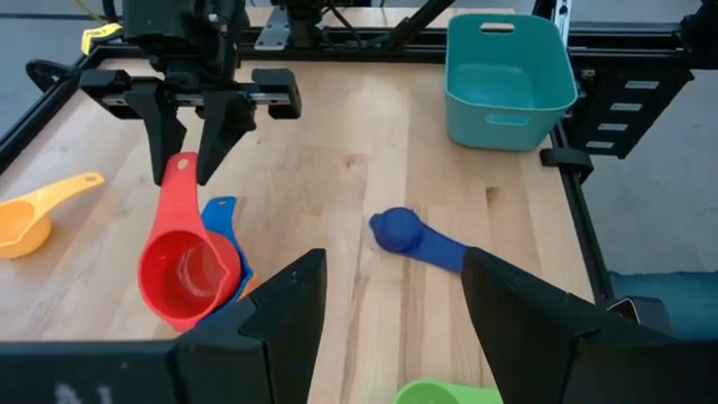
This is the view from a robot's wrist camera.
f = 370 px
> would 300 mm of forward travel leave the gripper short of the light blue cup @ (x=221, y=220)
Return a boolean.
False
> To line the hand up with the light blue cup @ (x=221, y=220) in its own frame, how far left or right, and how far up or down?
Left by 147 mm, down by 78 mm
